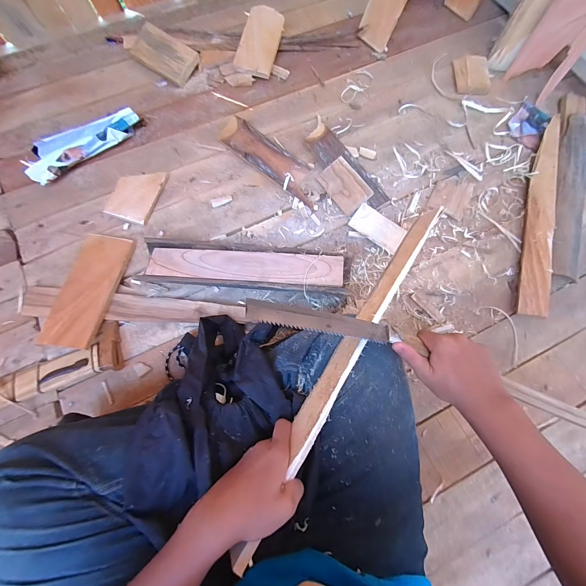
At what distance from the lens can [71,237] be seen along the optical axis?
62.6cm

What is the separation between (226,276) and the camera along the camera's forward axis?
55.6 cm

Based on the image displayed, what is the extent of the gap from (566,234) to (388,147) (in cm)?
44.1

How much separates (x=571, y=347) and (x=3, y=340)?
3.767 ft

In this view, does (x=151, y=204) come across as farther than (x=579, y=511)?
Yes

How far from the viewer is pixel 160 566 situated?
0.265 meters

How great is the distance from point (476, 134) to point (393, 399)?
2.419 feet

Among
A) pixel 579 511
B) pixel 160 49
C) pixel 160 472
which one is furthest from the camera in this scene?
pixel 160 49

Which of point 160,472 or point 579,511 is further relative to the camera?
point 160,472

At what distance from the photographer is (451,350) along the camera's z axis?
34.4 cm

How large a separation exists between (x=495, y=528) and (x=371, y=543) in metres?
0.319

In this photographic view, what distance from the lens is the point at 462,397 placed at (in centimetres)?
32.0

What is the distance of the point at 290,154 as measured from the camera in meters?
0.686

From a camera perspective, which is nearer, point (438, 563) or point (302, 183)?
point (438, 563)

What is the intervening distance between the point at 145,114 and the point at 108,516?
82.9cm

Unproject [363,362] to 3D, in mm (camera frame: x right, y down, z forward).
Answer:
(95, 93, 377)

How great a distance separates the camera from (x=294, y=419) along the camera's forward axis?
0.367 meters

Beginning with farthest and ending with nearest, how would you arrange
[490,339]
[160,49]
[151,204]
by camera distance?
[160,49], [151,204], [490,339]

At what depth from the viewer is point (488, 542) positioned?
48.5 cm

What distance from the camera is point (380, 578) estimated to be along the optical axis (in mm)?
331

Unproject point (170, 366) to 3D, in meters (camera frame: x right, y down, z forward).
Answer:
(-0.240, 0.144, 0.549)

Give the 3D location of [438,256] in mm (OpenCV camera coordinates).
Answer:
(326, -83, 628)

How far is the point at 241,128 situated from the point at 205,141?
9.4cm
